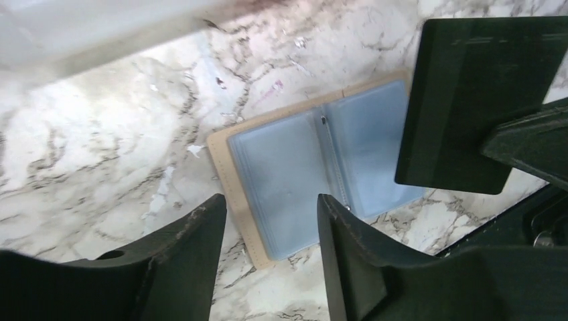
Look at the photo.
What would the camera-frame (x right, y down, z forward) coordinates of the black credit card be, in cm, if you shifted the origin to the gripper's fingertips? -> (9.1, -6.2, -3.1)
